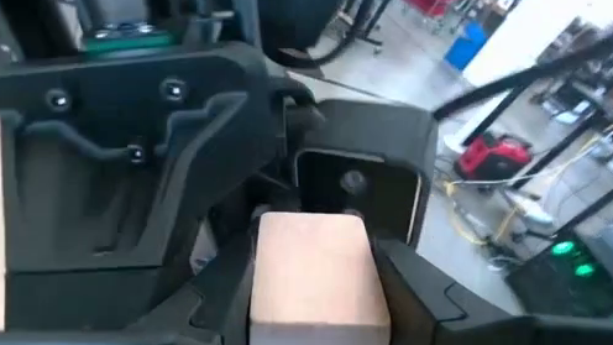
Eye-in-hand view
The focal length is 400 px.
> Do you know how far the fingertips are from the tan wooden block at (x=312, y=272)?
17 millimeters.
